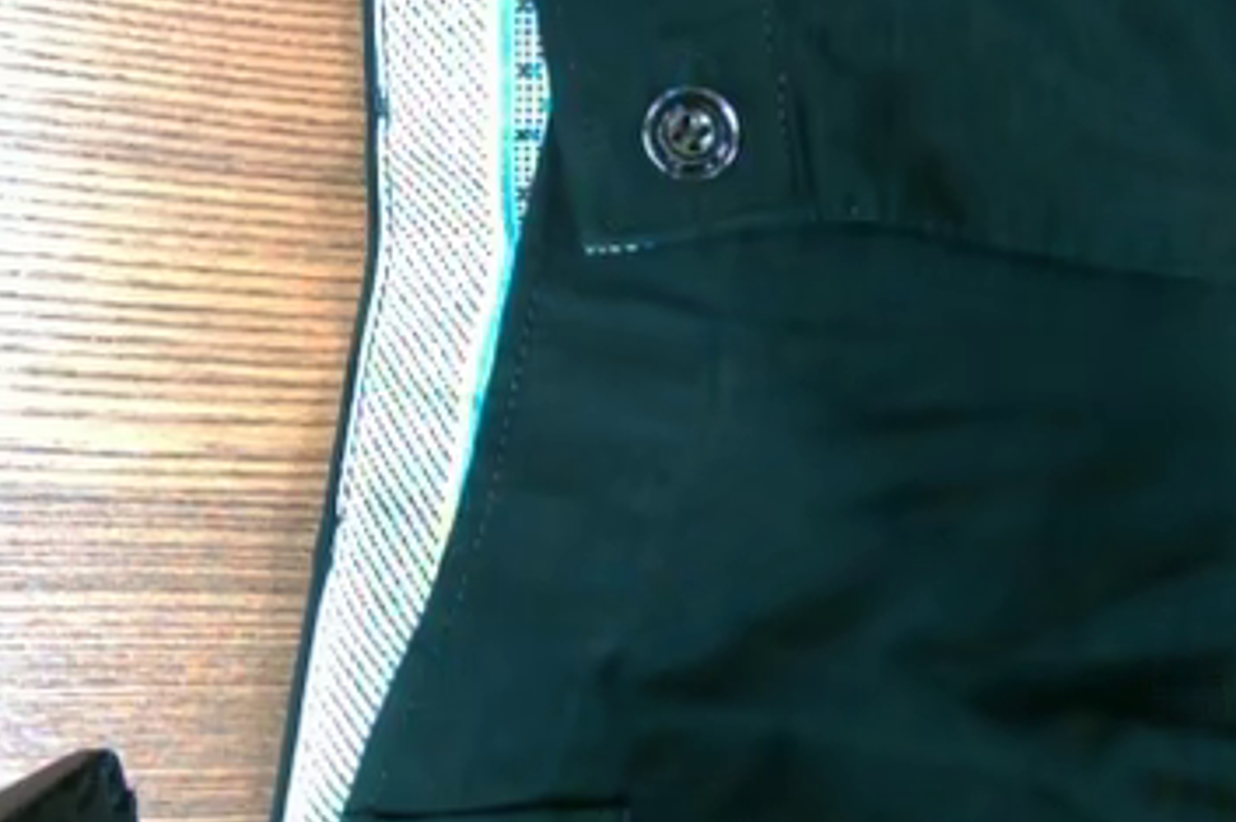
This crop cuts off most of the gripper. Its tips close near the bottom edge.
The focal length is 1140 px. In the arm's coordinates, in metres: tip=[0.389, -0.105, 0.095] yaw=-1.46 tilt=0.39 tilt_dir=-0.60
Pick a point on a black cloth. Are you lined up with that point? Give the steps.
Black cloth: pixel (1178, 411)
Where the gripper would land: (527, 507)
Gap right in the image ≈ 0.132 m
Gap up in the image ≈ 0.012 m
Image right, in the arm's axes = (cos(yaw), sin(yaw)) = (cos(-1.46), sin(-1.46)) = (0.111, -0.994)
Image up, in the arm's axes = (-sin(yaw), cos(yaw)) = (0.994, 0.111)
Move = gap right · image right + gap up · image up = 0.132 · (0.111, -0.994) + 0.012 · (0.994, 0.111) = (0.027, -0.130) m
Goal = tip + move = (0.389, -0.105) + (0.027, -0.130) = (0.416, -0.235) m
Length of the move = √(0.027² + (-0.130)²) = 0.133 m
Lined up (within 0.02 m)? 0.133 ≥ 0.02, so no
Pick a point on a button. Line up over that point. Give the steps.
Button: pixel (688, 113)
Where the gripper would land: (527, 507)
Gap right in the image ≈ 0.028 m
Gap up in the image ≈ 0.066 m
Image right, in the arm's axes = (cos(yaw), sin(yaw)) = (cos(-1.46), sin(-1.46)) = (0.111, -0.994)
Image up, in the arm's axes = (-sin(yaw), cos(yaw)) = (0.994, 0.111)
Move = gap right · image right + gap up · image up = 0.028 · (0.111, -0.994) + 0.066 · (0.994, 0.111) = (0.069, -0.021) m
Goal = tip + move = (0.389, -0.105) + (0.069, -0.021) = (0.458, -0.126) m
Length of the move = √(0.069² + (-0.021)²) = 0.072 m
Lined up before moving (within 0.02 m)? 0.072 ≥ 0.02, so no
